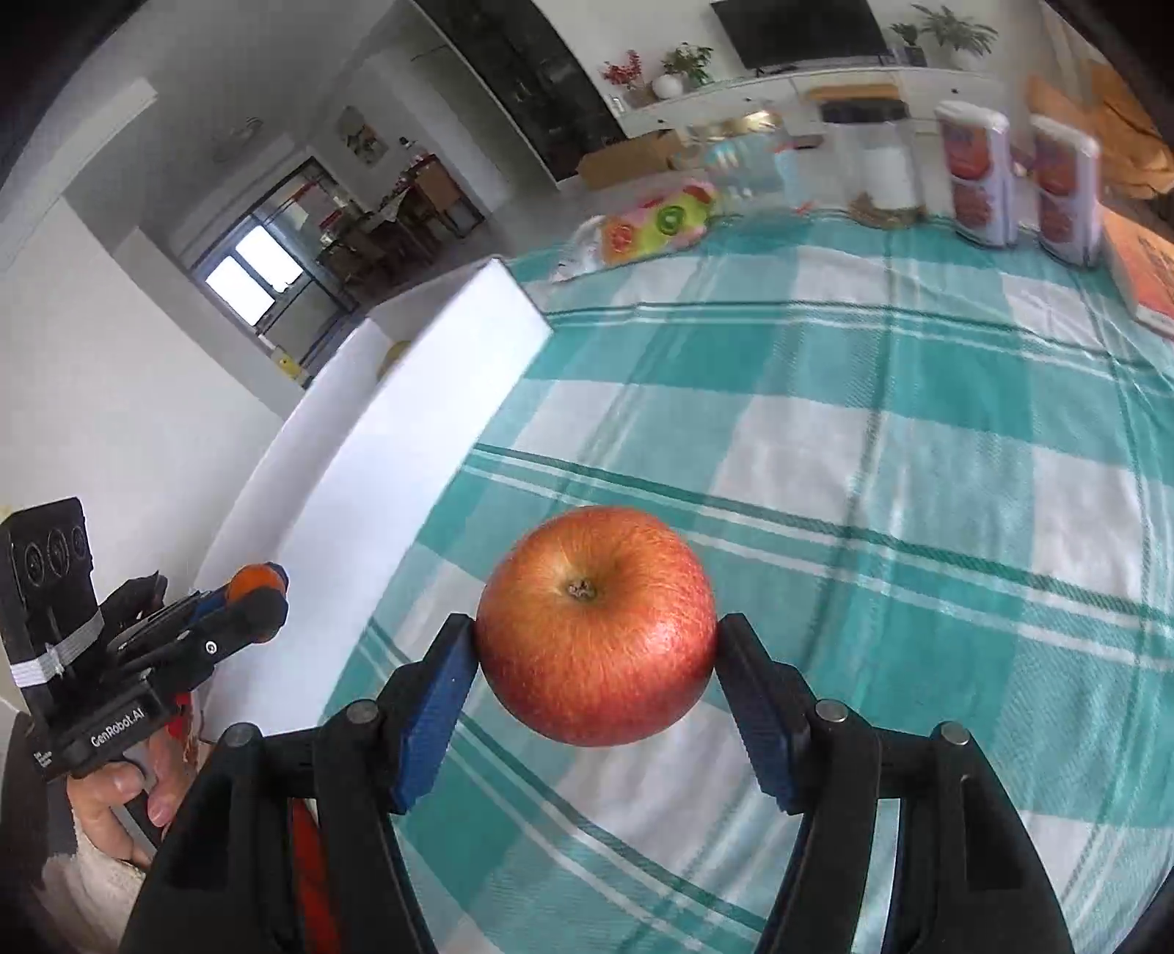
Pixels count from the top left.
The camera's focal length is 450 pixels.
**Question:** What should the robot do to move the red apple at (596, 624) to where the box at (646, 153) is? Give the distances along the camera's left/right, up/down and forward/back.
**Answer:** right 30.1 centimetres, up 206.0 centimetres, forward 193.1 centimetres

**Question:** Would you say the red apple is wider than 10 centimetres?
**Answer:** no

